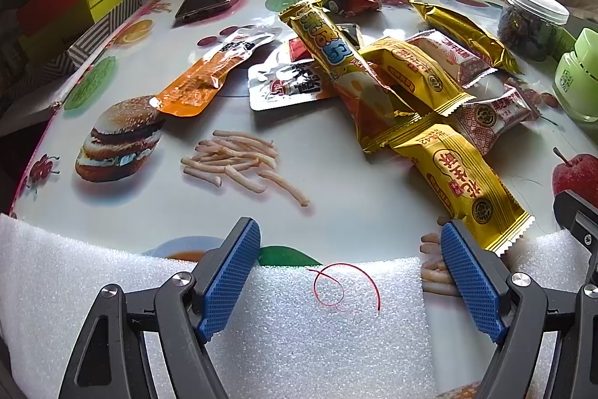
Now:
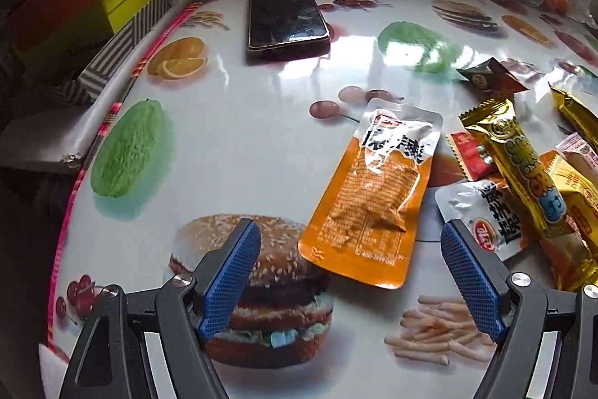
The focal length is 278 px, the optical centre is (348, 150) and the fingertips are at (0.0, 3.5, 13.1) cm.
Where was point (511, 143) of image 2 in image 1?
[305, 16]
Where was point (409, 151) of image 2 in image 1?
[245, 49]
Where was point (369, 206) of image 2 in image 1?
[199, 76]
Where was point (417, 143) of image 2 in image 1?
[253, 44]
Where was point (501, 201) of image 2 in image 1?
[306, 68]
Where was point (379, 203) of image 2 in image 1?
[207, 74]
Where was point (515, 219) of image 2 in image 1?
[315, 78]
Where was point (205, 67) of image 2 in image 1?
[148, 34]
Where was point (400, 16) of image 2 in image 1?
out of view
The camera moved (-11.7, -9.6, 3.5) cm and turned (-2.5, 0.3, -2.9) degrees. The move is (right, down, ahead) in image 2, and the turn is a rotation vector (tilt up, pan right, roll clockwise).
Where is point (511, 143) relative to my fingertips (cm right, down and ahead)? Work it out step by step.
Same point in image 1: (305, 16)
Lens distortion: too large to triangulate
Depth by eye: about 13.6 cm
Right of the camera: about 9.2 cm
Down from the camera: about -0.4 cm
Offset = (right, down, depth) - fingertips = (9.2, -0.4, 13.6) - (0.0, 3.5, 13.1) = (9.2, -3.9, 0.5) cm
Between the fingers? no
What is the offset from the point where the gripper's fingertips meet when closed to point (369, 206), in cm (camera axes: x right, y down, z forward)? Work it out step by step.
Same point in image 1: (199, 76)
Lens distortion: too large to triangulate
Depth by eye: about 14.0 cm
Right of the camera = (x - centre x) * depth / focal length = (369 - 348) * 14.0 / 278 = 1.1 cm
Down from the camera = (y - centre y) * depth / focal length = (206 - 150) * 14.0 / 278 = 2.8 cm
Offset = (right, down, depth) - fingertips = (1.1, 2.8, 14.0) - (0.0, 3.5, 13.1) = (1.1, -0.7, 0.9) cm
Between the fingers? maybe
